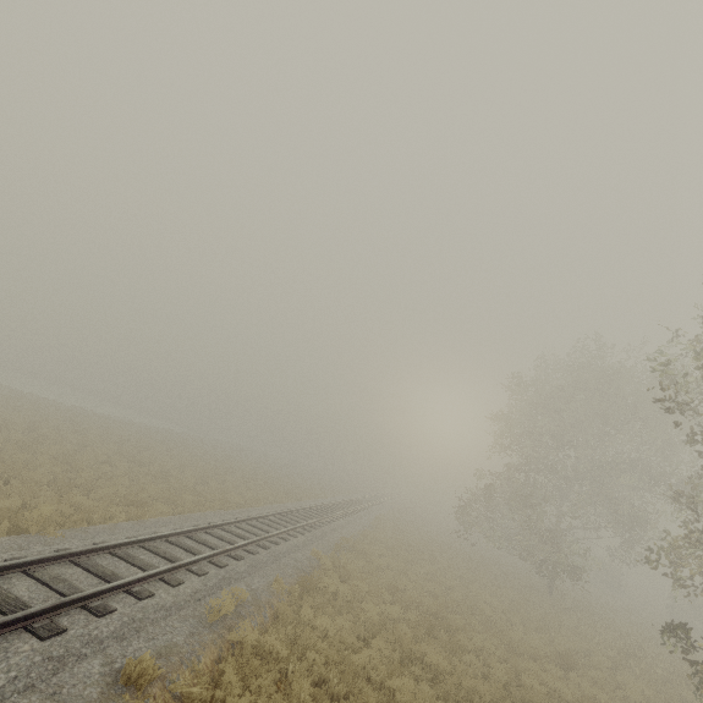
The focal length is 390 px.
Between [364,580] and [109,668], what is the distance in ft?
34.3

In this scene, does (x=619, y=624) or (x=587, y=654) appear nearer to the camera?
(x=587, y=654)

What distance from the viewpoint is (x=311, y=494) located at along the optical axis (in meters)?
34.8

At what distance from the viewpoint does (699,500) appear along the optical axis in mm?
13190

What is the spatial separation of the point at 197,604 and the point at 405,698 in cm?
483

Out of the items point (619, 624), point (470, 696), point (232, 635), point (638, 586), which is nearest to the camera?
point (232, 635)

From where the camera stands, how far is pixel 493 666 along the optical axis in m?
11.6

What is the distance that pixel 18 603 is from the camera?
6126 mm

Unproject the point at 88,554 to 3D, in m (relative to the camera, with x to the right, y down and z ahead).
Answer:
(-6.02, 4.68, 8.53)

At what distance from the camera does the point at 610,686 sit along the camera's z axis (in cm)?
1314

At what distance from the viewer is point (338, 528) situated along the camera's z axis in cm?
2249

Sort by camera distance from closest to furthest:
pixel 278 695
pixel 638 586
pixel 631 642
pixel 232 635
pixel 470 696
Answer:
pixel 278 695
pixel 232 635
pixel 470 696
pixel 631 642
pixel 638 586

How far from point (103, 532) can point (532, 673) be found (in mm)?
13123

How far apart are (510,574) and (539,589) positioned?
2013mm

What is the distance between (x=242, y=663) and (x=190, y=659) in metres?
1.11

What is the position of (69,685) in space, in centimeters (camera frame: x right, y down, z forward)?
(-396, 469, 515)

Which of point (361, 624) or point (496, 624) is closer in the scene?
point (361, 624)

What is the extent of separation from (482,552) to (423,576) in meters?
21.7

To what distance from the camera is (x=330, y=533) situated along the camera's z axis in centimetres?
2063

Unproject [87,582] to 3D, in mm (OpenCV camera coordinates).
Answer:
(-5353, 4711, 7533)

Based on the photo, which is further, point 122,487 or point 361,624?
point 122,487
